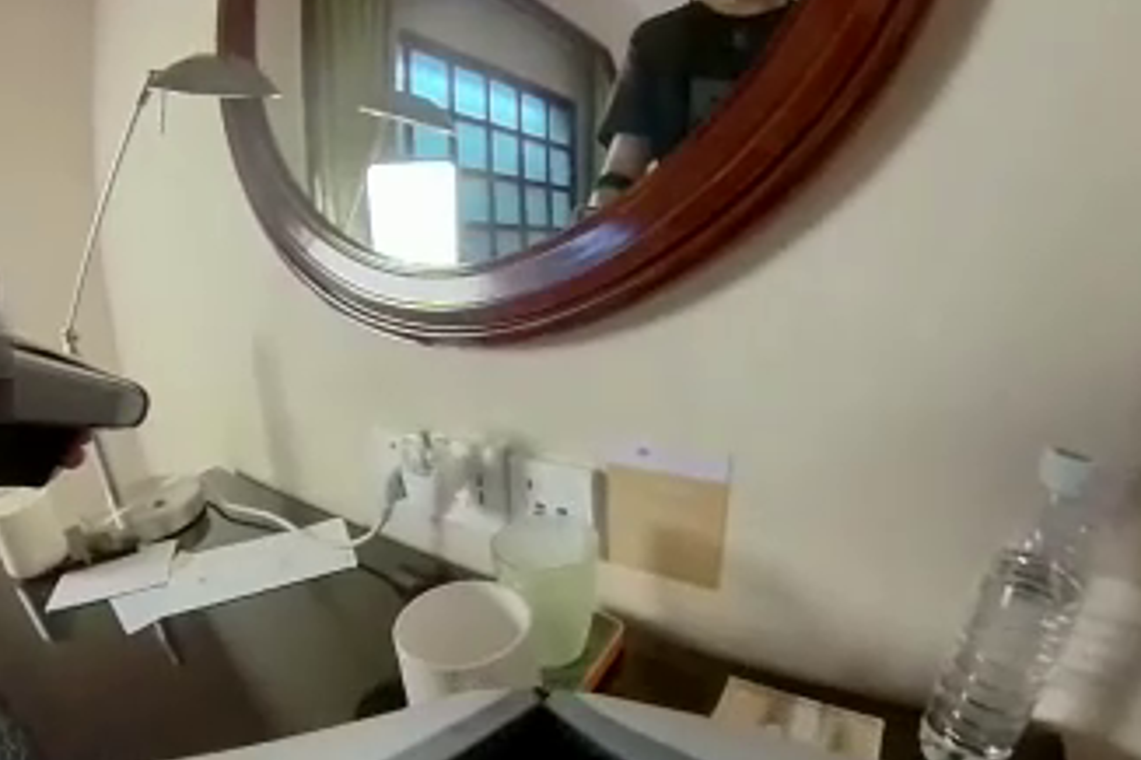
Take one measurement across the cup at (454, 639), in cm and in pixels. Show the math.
Physical size: about 8.2 cm
Edge pixels: (397, 649), (532, 627)
Size in pixels = sqrt((532 - 397)^2 + (649 - 627)^2) = 137 px
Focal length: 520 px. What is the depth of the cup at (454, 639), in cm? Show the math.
Distance = focal length * physical size / size in pixels = 520 * 8.2 / 137 = 31.1 cm
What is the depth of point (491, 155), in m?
0.404
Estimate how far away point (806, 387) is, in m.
0.329
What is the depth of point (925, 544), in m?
0.308
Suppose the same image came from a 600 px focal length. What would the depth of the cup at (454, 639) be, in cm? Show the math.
Distance = focal length * physical size / size in pixels = 600 * 8.2 / 137 = 35.9 cm
